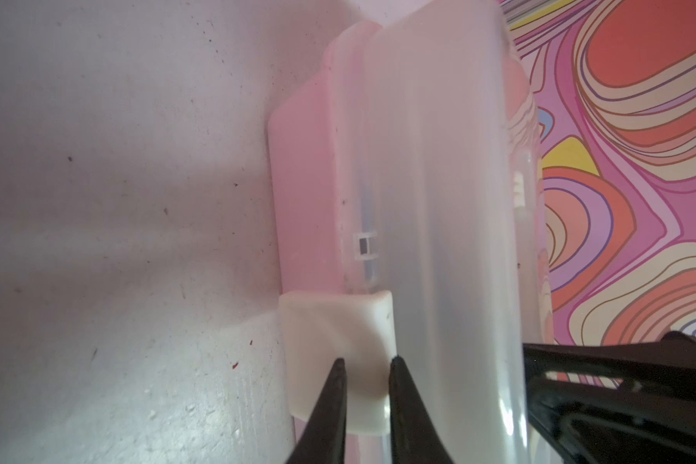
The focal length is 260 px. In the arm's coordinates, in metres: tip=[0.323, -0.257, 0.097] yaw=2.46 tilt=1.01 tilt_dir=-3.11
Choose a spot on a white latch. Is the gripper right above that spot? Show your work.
White latch: at (333, 329)
Where the gripper would land: (361, 377)
Offset right in the image ≈ -0.003 m
Offset up in the image ≈ 0.015 m
Image right, in the arm's axes = (cos(yaw), sin(yaw)) = (cos(2.46), sin(2.46)) = (-0.777, 0.630)
Image up, in the arm's axes = (-sin(yaw), cos(yaw)) = (-0.630, -0.777)
Move = offset right × image right + offset up × image up = -0.003 × (-0.777, 0.630) + 0.015 × (-0.630, -0.777) = (-0.007, -0.014) m
Goal = tip + move = (0.323, -0.257) + (-0.007, -0.014) = (0.316, -0.271) m
Distance to move = √((-0.007)² + (-0.014)²) = 0.016 m
Lined up (within 0.02 m)? 0.016 < 0.02, so yes
